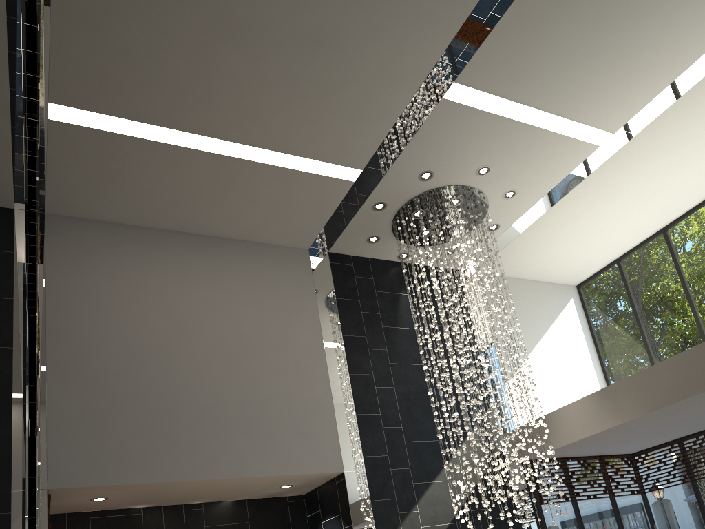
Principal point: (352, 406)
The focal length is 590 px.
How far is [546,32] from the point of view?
5440 millimetres

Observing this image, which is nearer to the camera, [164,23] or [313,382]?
[164,23]

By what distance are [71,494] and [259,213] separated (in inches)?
152

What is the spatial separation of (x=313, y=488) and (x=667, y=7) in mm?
6348

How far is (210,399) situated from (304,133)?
119 inches

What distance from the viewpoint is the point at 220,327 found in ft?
23.4

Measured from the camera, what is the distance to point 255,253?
773 centimetres

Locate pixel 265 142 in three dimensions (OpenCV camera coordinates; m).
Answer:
(-0.90, -2.75, 6.16)

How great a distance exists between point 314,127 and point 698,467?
23.1 ft

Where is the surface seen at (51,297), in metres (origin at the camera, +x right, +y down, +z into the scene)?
(-3.21, -1.17, 6.34)

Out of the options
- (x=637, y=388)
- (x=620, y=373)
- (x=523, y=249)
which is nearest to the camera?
(x=637, y=388)

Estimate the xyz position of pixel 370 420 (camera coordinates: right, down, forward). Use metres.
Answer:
(0.23, 0.17, 7.64)

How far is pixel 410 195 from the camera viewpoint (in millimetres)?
7400

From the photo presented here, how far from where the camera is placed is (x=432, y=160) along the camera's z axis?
683 cm

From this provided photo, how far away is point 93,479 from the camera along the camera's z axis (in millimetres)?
5905

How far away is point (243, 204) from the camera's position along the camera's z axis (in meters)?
7.03

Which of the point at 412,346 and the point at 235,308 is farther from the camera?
the point at 412,346

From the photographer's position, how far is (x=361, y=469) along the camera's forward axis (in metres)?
7.33

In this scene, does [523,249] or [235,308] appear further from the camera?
[523,249]

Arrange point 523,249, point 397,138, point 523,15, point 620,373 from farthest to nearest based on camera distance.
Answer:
point 620,373, point 523,249, point 397,138, point 523,15

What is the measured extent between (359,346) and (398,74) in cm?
334

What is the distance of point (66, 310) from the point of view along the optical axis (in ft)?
20.9

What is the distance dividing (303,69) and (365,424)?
4.00 metres
